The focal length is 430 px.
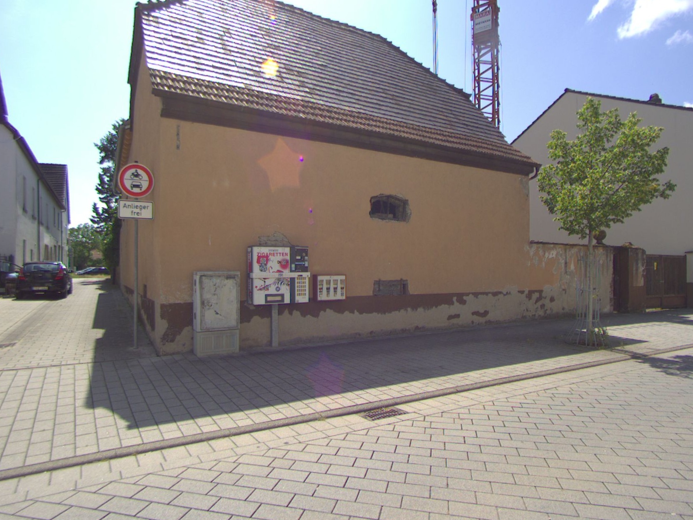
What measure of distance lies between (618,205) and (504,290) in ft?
13.7

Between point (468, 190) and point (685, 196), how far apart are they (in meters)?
12.2

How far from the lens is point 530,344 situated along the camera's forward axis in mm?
8269

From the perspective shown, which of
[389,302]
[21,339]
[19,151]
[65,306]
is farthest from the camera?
[19,151]

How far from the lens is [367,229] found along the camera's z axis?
948 centimetres

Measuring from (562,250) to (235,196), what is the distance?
1013cm

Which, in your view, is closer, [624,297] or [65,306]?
[65,306]

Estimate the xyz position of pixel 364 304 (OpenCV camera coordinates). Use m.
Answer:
(0.38, 0.92, 9.40)

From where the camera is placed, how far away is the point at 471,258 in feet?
36.9

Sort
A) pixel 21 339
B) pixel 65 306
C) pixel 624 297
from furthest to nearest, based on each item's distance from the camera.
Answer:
pixel 624 297 > pixel 65 306 > pixel 21 339

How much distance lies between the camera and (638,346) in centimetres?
829

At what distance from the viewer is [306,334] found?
28.5ft

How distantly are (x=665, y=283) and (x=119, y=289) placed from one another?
73.3ft

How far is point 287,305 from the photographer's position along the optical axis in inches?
333

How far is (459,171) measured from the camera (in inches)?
435

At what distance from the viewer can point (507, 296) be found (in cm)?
1203

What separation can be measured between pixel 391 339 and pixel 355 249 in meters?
2.01

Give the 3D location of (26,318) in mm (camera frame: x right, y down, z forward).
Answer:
(-8046, 1415, 10348)

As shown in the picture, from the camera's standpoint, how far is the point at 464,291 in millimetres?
11125

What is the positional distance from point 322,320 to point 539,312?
7168 mm

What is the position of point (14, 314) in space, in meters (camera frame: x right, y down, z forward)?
(-8.67, 1.36, 10.73)

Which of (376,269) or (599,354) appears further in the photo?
(376,269)

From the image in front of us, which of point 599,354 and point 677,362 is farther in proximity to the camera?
point 599,354
